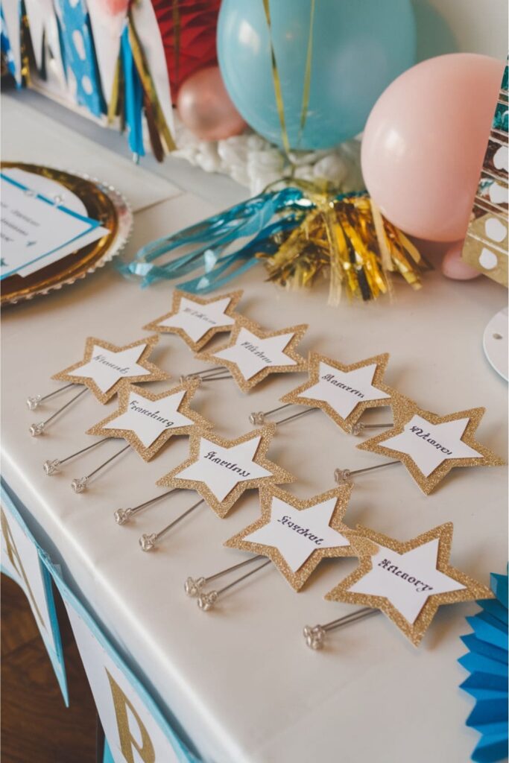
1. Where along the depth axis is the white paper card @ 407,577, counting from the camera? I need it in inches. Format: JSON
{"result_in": 23.3}
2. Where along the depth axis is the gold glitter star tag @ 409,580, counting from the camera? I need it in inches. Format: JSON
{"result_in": 23.3}
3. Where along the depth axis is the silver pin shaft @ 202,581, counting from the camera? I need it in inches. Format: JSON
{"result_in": 23.6}
